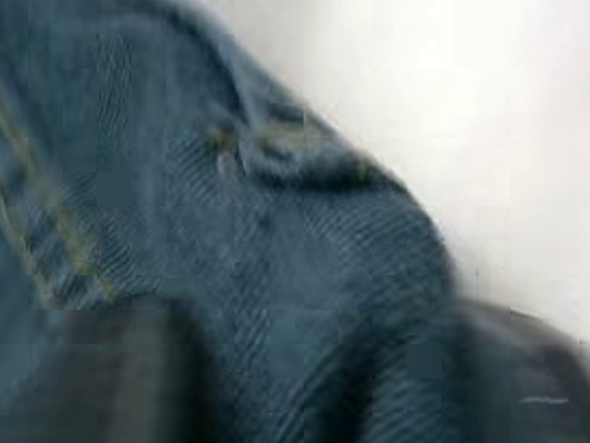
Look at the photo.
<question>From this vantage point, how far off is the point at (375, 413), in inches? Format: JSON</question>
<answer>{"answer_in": 2.9}</answer>
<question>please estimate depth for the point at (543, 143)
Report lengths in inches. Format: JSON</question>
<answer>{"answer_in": 4.0}</answer>
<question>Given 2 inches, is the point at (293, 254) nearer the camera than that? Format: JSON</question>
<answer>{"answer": false}</answer>
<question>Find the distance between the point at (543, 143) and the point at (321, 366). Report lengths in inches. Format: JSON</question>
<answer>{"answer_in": 1.7}</answer>
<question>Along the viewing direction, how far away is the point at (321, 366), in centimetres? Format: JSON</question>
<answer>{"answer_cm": 7.5}</answer>
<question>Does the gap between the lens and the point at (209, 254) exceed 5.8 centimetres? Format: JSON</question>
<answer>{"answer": true}</answer>
